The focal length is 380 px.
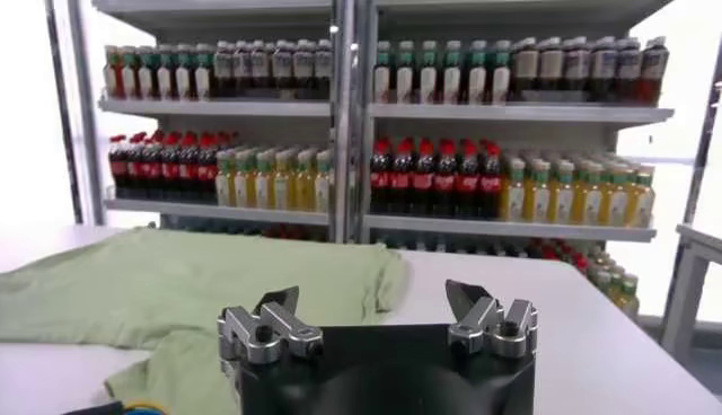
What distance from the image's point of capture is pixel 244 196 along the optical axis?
86.4 cm

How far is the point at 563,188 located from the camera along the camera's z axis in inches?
30.86

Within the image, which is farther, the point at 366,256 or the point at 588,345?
the point at 366,256

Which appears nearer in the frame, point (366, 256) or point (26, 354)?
point (26, 354)

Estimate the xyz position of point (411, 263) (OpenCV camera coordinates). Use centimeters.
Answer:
(6.5, 7.2, 52.7)

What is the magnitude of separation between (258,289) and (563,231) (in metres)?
0.652

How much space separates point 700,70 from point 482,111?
0.940m

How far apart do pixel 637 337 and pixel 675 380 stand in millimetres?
61

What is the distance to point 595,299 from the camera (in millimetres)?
459

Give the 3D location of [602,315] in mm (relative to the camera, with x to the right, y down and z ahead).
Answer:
(272, 118, 425)

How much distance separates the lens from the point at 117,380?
11.55 inches

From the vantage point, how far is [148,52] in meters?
0.886

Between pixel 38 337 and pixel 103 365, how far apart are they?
0.083m

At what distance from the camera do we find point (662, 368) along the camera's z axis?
34.7cm

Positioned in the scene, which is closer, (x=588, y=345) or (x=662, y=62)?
(x=588, y=345)

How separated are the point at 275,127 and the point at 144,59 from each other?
13.33 inches

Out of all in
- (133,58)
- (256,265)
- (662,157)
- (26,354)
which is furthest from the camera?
(662,157)

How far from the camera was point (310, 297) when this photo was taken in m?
0.431

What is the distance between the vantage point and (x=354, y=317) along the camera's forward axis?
1.303ft

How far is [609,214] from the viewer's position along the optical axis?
2.614 ft

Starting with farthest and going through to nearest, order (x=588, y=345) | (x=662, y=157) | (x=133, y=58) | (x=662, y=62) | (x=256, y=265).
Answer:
(x=662, y=157) → (x=133, y=58) → (x=662, y=62) → (x=256, y=265) → (x=588, y=345)

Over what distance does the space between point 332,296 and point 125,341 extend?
0.676 feet

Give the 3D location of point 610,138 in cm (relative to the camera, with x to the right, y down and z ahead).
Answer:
(64.0, -19.3, 96.6)
